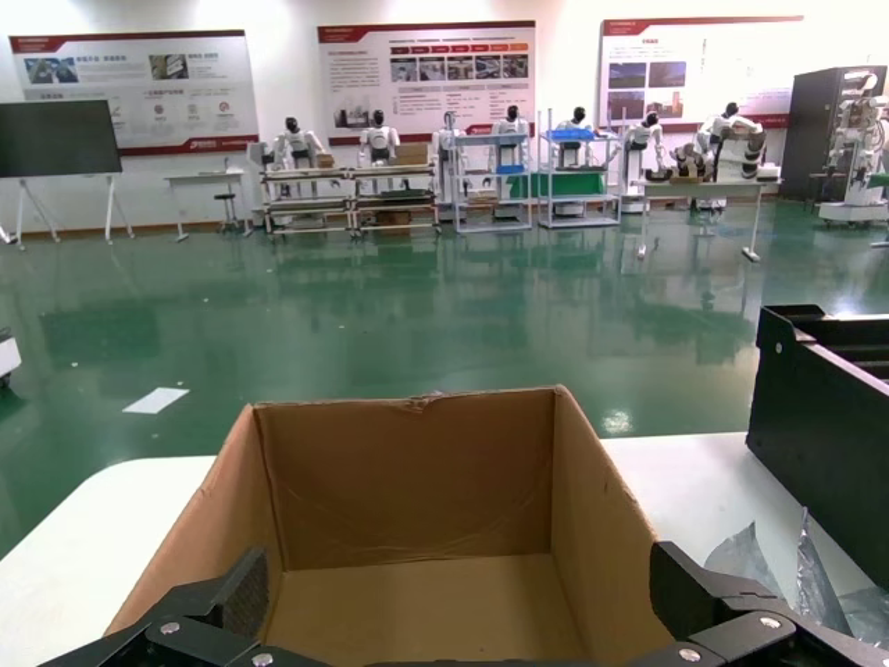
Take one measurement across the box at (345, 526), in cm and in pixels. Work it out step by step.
True size ≈ 24.5 cm
Endpoints: (174, 526), (649, 526)
Size in the image = 649 − 174 = 475 px
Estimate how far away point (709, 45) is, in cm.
631.0
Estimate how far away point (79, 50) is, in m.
5.839
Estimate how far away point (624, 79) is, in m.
6.415
